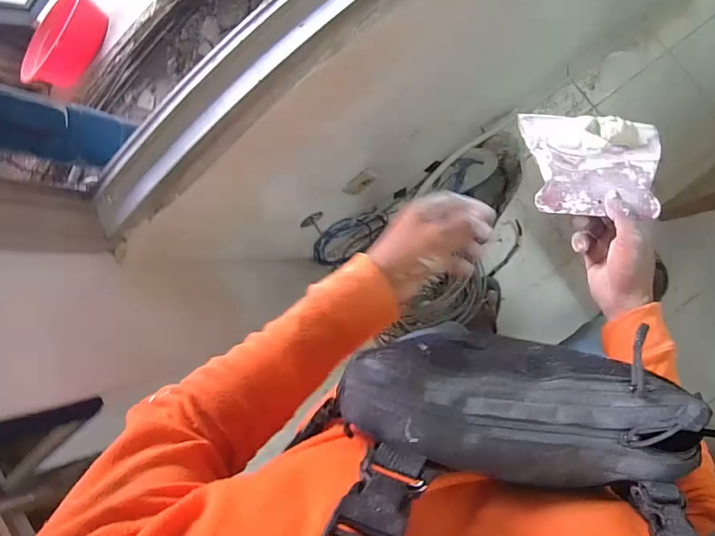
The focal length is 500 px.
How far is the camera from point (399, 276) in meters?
0.432

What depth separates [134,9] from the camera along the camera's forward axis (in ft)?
6.339

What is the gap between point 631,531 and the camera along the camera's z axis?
21.9 cm

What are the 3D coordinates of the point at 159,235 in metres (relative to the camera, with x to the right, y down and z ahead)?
(-0.311, -0.044, 0.730)

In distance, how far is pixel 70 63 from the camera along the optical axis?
167.1cm

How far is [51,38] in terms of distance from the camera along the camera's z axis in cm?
172.9

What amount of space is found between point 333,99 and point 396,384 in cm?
57.4

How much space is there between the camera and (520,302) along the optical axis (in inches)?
49.15

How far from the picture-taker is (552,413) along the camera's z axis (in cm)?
26.2

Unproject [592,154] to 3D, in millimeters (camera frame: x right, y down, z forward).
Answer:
(252, -120, 481)

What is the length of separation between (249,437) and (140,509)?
0.153 metres

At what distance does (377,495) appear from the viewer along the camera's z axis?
0.213 m

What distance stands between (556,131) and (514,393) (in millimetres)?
342

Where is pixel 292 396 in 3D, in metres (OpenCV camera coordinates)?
(-0.054, 0.104, 0.391)

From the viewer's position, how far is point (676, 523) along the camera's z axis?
20.5cm
